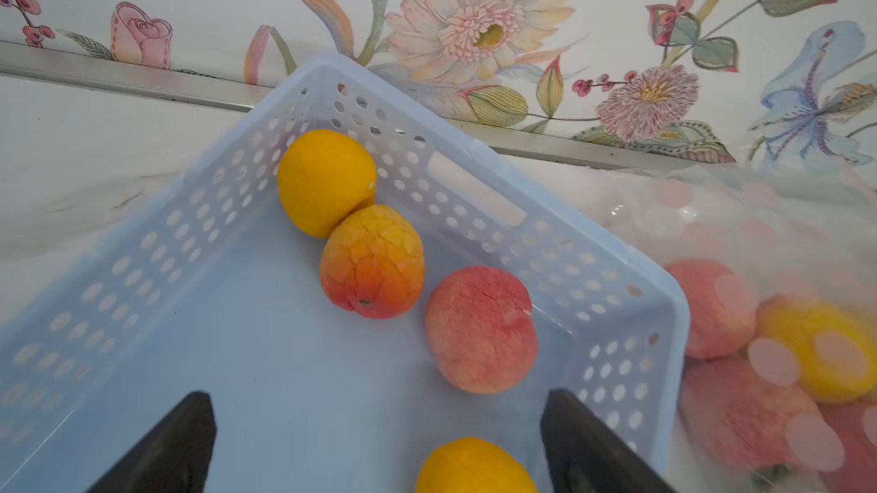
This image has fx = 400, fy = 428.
**Question:** Someone wants to drag the yellow lemon-shaped fruit at (328, 175) to the peach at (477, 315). Do they drag it right or left in the picture?
**Answer:** Right

**Question:** For the red fruit at (737, 411) to end up at the peach, does it shift right or left?
**Answer:** Left

**Question:** Take the red fruit at (737, 411) as the reference point: in the frame, is the yellow lemon-shaped fruit at (328, 175) up or down from it?
**Answer:** Up

